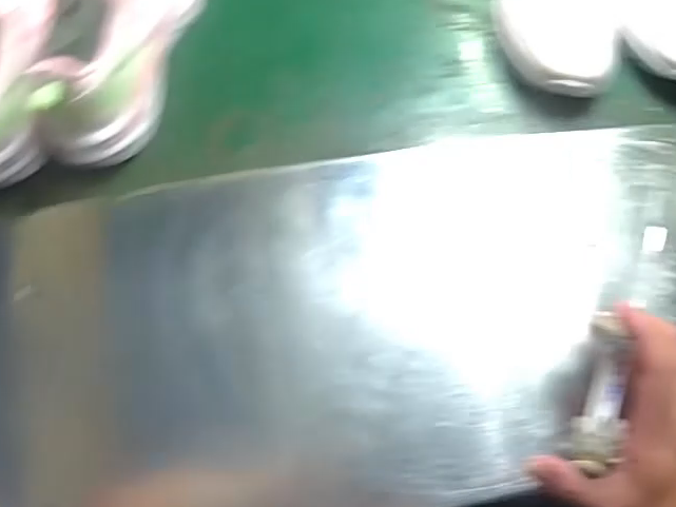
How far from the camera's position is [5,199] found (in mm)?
464

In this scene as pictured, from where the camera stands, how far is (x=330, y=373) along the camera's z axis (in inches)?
15.28

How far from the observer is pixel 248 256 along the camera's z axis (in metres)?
0.411

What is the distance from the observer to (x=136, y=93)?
444mm

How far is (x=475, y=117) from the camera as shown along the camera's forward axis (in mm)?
468

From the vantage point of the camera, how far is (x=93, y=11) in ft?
1.272
